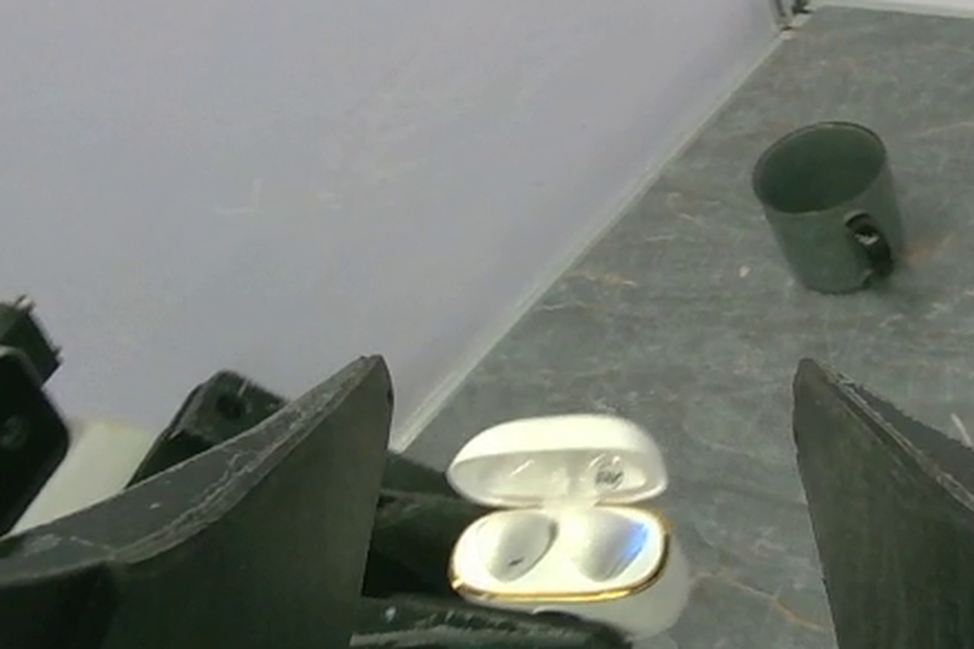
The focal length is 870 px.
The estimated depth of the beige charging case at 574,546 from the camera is 0.19 m.
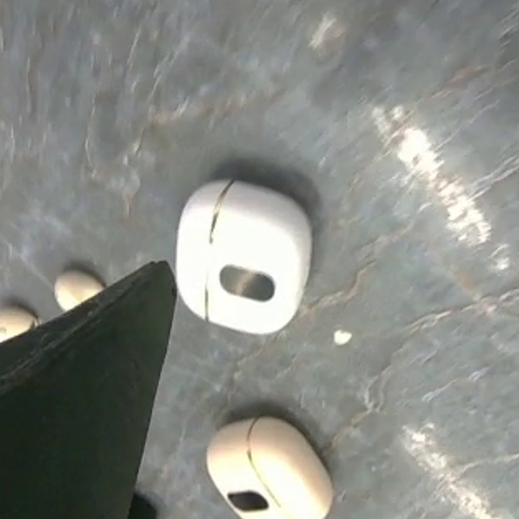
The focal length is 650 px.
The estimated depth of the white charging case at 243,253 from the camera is 0.21 m.
